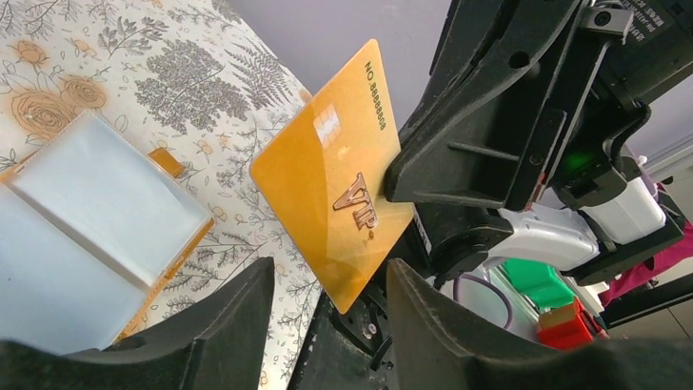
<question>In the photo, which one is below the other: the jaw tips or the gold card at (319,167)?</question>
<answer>the jaw tips</answer>
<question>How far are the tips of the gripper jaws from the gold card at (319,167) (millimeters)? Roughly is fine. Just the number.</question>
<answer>47</answer>
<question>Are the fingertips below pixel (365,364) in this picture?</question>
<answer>no</answer>
